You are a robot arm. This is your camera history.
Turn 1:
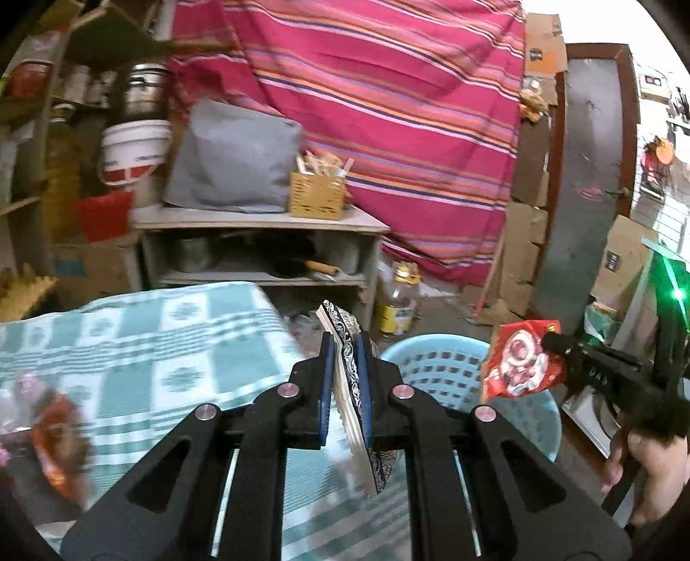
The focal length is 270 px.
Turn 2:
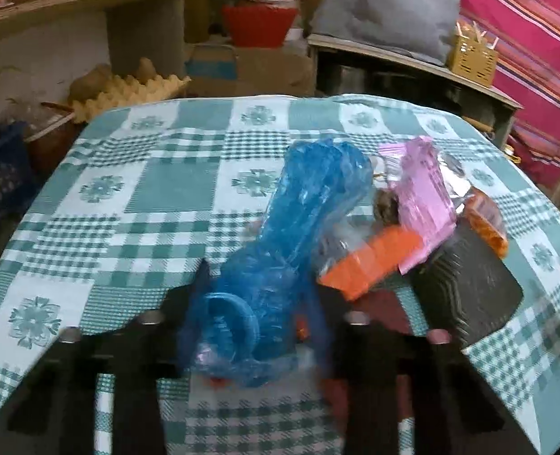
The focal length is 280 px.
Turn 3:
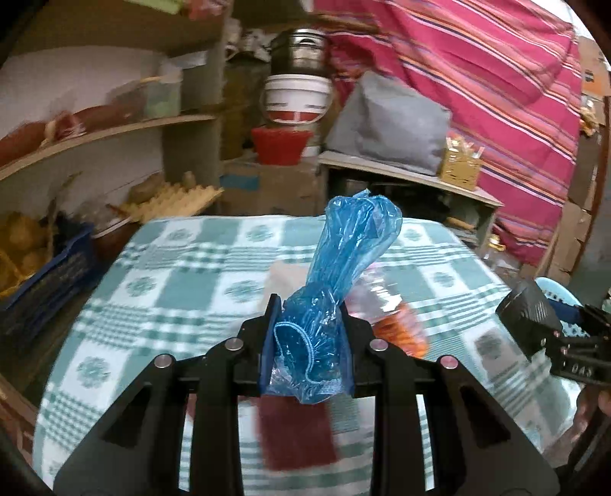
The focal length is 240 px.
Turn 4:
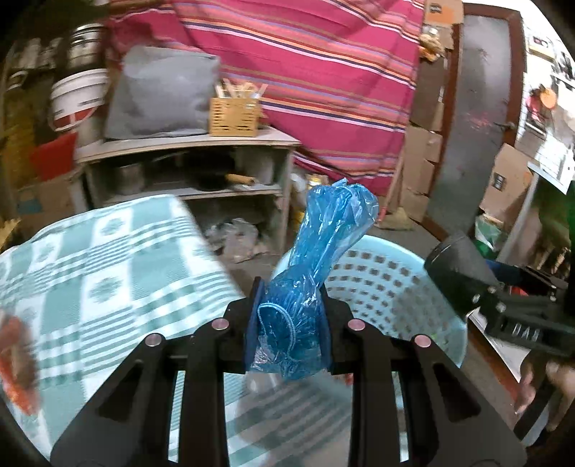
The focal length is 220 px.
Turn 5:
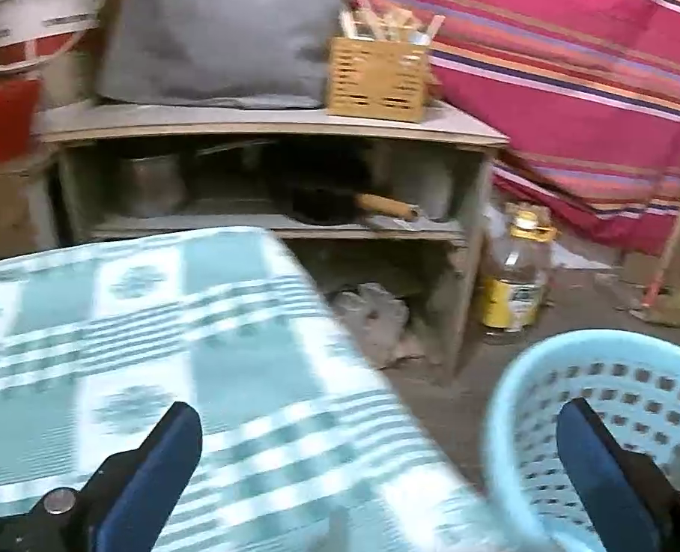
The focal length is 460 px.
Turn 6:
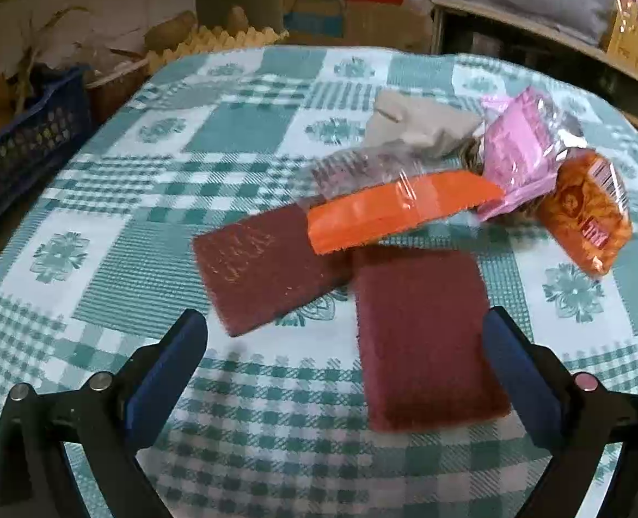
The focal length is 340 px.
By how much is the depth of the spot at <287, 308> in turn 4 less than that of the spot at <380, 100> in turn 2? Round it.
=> 13 in
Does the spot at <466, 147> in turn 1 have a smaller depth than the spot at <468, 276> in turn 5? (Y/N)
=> N
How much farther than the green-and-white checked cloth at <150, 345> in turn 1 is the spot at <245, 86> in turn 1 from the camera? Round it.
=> 21 in
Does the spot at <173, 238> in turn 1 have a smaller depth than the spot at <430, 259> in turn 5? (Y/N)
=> Y
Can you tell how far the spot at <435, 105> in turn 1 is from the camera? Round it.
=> 41 in
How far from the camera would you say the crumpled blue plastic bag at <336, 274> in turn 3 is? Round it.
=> 4 in
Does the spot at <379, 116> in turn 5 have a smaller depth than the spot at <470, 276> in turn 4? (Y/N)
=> N
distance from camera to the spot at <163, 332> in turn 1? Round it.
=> 12 in
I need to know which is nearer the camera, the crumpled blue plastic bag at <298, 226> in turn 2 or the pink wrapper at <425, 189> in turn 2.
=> The crumpled blue plastic bag
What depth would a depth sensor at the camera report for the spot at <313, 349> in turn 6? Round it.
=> 6 in
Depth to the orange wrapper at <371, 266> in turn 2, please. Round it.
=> 5 in
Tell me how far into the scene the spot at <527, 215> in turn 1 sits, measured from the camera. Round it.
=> 54 in
